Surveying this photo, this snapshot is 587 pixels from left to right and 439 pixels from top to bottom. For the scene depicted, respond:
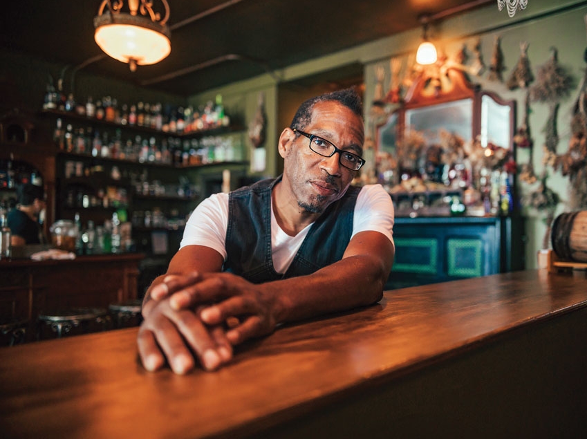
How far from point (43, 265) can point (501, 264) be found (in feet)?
11.7

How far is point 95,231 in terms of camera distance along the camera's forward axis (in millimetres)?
4511

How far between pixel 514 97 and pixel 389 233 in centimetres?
354

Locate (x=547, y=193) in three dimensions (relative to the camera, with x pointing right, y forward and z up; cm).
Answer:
(225, 393, 23)

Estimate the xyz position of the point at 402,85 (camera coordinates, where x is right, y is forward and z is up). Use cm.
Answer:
(122, 498, 150)

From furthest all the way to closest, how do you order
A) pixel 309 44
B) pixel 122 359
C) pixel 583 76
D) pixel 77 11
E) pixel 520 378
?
pixel 309 44, pixel 77 11, pixel 583 76, pixel 520 378, pixel 122 359

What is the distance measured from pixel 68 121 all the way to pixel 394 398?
641cm

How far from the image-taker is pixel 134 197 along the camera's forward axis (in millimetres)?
6604

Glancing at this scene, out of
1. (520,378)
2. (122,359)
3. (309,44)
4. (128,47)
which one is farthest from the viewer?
(309,44)

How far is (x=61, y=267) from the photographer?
129 inches

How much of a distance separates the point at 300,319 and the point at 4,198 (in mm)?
5763

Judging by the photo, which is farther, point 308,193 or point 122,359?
point 308,193

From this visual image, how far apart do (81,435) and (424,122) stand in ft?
15.8

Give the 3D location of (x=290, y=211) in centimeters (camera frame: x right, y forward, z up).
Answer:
(-1, 151, 3)

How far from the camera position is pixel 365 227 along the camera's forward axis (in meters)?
1.38

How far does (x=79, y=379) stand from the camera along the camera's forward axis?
1.66 ft

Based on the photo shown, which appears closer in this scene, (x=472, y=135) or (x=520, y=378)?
(x=520, y=378)

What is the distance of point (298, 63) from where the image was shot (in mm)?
5867

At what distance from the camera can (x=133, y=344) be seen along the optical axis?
2.12ft

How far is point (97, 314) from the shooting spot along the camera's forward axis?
2.74m

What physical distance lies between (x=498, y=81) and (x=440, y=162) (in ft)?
2.99

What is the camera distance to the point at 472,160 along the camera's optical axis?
418cm

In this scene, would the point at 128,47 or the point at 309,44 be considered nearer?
the point at 128,47
